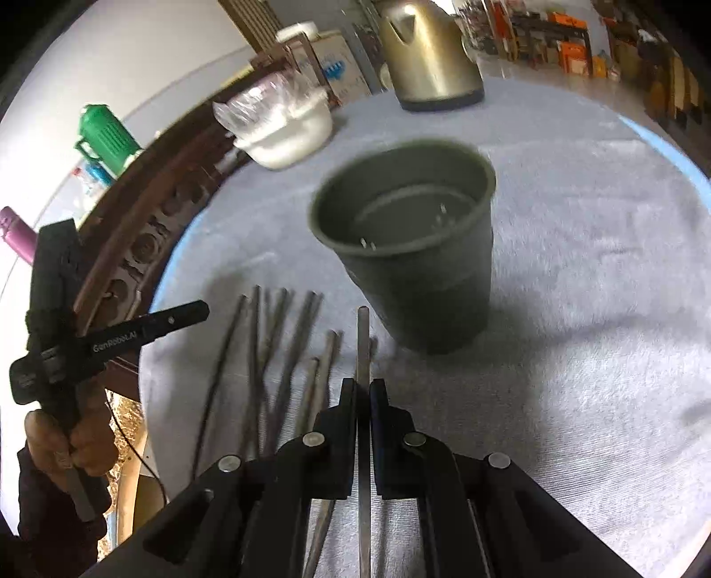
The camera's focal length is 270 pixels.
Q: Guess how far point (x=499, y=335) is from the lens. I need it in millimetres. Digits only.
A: 148
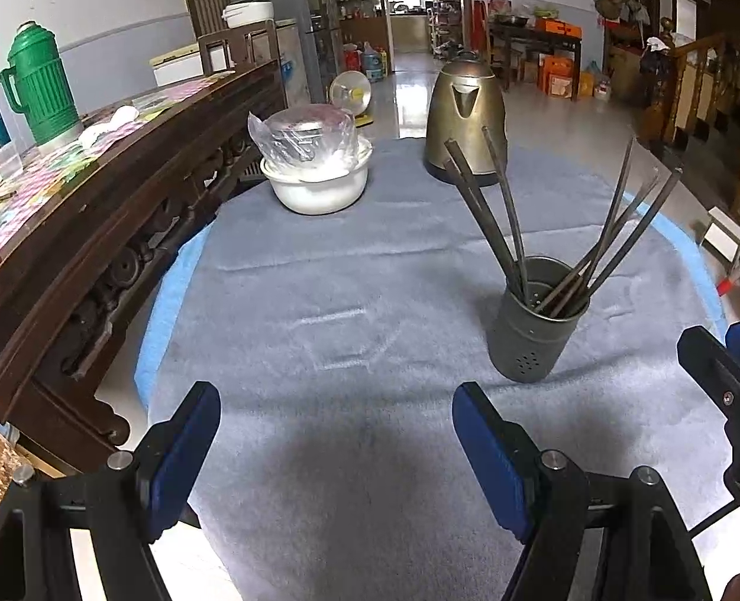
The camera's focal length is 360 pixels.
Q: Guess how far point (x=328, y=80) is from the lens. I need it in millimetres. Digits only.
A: 2731
